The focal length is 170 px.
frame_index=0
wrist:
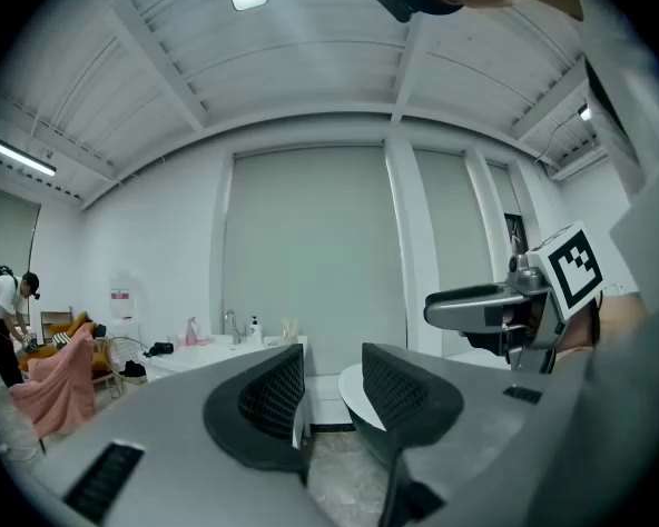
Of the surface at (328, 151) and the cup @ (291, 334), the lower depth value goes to the cup @ (291, 334).
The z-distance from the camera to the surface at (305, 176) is 1.47 m.
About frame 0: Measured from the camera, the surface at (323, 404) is 1.06 m away.
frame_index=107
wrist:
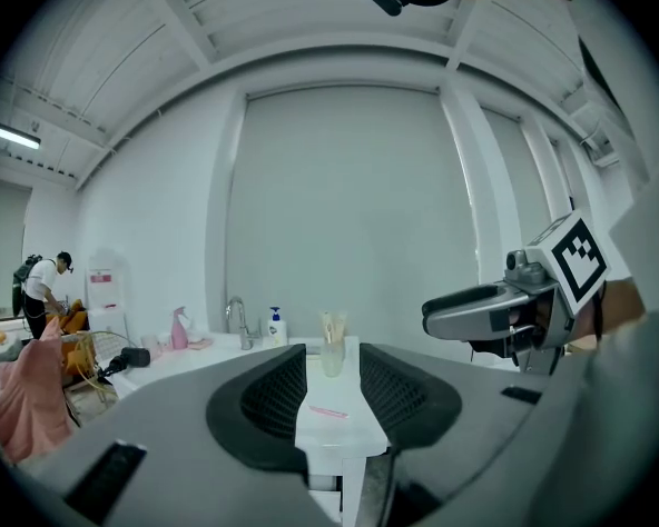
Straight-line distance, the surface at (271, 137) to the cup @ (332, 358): 1.32 m.
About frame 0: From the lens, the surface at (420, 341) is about 1.11 m away.
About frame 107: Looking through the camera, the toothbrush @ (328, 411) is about 0.36 m away.
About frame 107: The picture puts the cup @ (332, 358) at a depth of 0.53 m.
